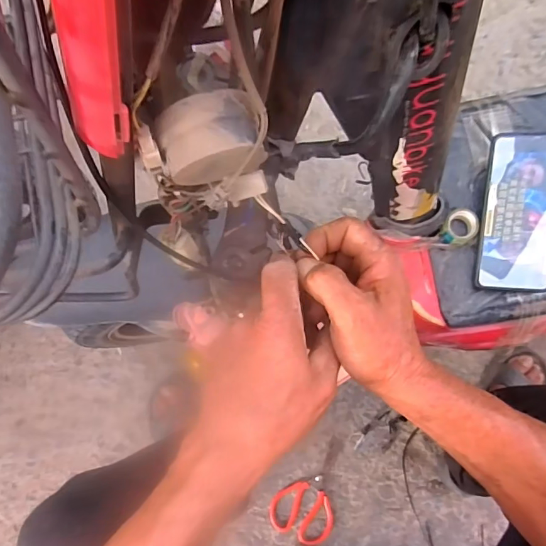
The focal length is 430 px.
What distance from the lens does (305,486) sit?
762 mm

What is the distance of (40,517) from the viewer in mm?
342

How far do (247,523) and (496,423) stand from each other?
2.111 feet

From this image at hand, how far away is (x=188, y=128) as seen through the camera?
0.639ft

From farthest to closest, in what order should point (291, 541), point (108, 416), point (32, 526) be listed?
point (108, 416) → point (291, 541) → point (32, 526)

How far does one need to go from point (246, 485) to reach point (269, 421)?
0.043 meters

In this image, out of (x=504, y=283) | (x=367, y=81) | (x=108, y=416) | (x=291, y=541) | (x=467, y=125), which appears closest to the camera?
(x=367, y=81)

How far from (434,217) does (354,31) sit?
0.294m

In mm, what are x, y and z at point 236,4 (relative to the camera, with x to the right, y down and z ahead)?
(-13, -97, 183)

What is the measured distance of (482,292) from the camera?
1.581ft

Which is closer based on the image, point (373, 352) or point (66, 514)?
point (373, 352)

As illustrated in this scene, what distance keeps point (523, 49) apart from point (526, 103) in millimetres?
556

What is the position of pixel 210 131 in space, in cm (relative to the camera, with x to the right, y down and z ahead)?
(-2.6, -5.6, 19.6)

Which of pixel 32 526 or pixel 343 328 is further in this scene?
pixel 32 526

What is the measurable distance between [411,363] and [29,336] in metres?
0.860

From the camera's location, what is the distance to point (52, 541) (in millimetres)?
337

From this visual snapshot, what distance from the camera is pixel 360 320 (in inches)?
10.48

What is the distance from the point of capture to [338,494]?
75.9 centimetres

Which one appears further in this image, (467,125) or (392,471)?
(392,471)

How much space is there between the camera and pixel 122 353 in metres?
0.876

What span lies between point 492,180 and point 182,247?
1.185 ft

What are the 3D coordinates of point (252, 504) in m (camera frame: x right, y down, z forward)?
(-0.038, 0.447, 0.763)

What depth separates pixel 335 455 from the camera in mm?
773
